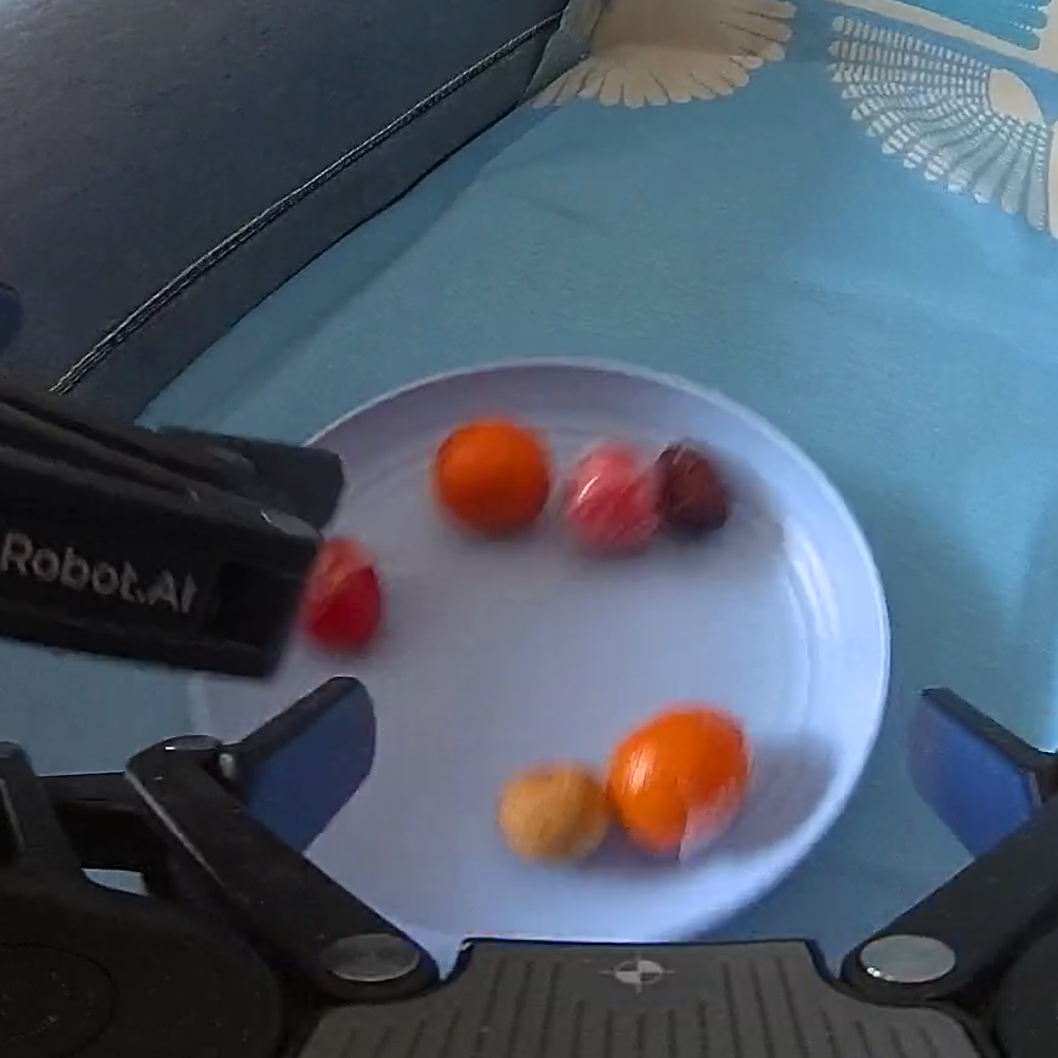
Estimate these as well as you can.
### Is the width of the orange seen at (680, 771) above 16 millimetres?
yes

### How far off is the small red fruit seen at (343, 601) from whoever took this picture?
Somewhere near 251 millimetres.

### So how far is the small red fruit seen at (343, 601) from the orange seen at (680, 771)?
~109 millimetres

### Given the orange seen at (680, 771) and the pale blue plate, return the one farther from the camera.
It's the pale blue plate.

